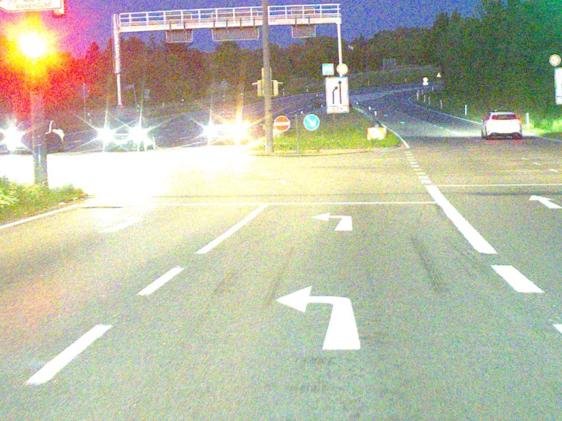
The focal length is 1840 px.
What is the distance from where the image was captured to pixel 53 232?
27.5 m

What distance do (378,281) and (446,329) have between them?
413 cm

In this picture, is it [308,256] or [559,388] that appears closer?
[559,388]

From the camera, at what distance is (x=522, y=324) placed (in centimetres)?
1438

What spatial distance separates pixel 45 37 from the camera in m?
38.0

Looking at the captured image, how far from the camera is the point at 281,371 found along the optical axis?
38.7 feet

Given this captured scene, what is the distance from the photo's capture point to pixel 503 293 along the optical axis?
55.5 ft

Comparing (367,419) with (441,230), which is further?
(441,230)

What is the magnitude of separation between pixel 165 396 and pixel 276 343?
261 centimetres

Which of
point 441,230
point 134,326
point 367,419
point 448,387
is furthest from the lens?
point 441,230

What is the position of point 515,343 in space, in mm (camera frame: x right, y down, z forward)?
(1685, 952, 13191)

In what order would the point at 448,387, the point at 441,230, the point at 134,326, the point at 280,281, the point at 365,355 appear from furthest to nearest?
the point at 441,230 → the point at 280,281 → the point at 134,326 → the point at 365,355 → the point at 448,387

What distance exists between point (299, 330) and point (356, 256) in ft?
26.5

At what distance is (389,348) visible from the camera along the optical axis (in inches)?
500

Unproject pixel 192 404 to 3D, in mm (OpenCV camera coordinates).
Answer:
(-495, 1086, 10400)

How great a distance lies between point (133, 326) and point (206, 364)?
219cm

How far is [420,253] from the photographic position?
2238cm

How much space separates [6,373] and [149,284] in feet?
21.9

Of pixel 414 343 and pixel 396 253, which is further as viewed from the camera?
pixel 396 253

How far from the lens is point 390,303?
16.0 metres

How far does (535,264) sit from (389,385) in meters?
10.0

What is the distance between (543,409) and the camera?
33.4ft

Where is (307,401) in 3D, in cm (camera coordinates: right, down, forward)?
(15, 107, 1037)
